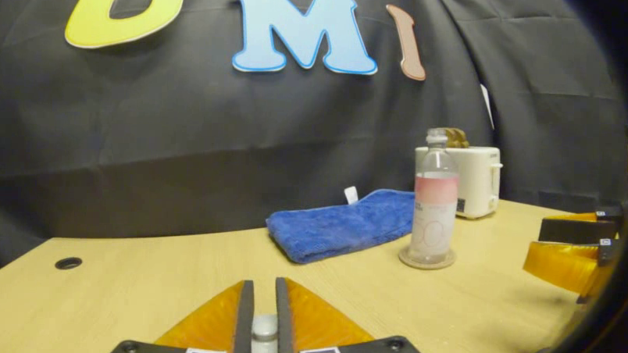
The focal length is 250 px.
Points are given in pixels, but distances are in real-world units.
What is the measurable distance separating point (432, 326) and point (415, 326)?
0.73 inches

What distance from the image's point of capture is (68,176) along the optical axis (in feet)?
1.09

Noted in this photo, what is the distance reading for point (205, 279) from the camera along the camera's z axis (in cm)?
30.1

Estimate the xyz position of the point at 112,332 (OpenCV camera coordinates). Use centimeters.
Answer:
(-19.3, 18.9, 14.2)

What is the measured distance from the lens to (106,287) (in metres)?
0.22

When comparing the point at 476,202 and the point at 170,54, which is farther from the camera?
the point at 476,202

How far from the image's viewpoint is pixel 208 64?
44.6cm

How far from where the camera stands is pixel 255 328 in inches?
3.43

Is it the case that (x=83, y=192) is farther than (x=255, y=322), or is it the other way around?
(x=83, y=192)

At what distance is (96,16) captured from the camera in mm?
292

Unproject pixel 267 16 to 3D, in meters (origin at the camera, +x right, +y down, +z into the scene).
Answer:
(-0.089, -0.443, 0.485)

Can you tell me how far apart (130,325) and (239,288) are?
0.18m

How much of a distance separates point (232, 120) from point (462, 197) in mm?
536

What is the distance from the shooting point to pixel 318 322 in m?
0.10

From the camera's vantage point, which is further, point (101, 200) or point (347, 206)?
point (347, 206)

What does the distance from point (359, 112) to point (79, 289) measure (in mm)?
697

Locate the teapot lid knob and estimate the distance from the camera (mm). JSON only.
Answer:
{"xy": [264, 328], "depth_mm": 88}

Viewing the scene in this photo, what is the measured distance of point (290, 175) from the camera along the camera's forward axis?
545 mm
